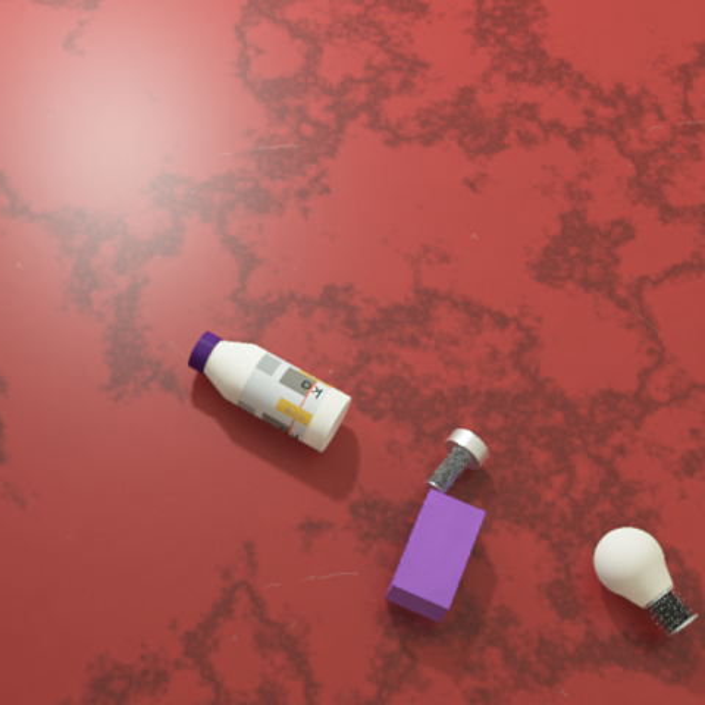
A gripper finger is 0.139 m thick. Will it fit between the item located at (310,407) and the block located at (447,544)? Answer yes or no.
no

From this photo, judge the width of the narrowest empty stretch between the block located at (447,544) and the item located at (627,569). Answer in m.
0.081 m

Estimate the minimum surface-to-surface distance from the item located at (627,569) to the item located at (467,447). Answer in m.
0.097 m

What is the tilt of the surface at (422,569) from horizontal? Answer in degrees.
0 degrees

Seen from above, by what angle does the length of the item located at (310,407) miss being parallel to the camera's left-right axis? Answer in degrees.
28 degrees

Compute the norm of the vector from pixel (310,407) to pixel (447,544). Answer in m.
0.133 m

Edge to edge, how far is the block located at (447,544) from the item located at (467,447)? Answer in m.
0.006 m

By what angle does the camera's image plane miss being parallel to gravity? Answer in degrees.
64 degrees

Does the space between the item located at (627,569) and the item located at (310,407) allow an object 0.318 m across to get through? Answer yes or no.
no

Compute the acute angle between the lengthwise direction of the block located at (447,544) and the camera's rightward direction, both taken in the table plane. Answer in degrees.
68 degrees

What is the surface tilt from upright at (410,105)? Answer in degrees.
90 degrees

